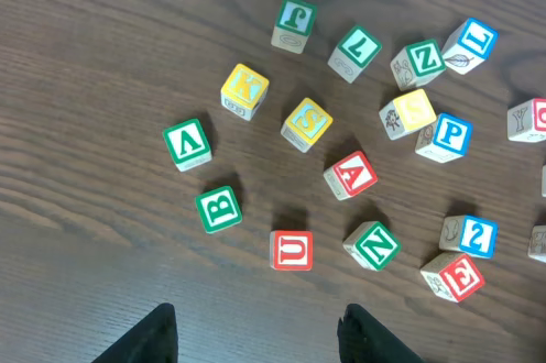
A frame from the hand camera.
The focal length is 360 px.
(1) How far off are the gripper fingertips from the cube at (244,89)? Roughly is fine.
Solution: 9 inches
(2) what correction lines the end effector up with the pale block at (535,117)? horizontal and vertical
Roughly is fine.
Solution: Right 10 inches, up 0 inches
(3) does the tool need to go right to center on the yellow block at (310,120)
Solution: Yes
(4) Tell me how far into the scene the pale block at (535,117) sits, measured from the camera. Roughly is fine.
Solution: 12 inches
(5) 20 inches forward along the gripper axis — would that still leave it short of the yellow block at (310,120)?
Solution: No
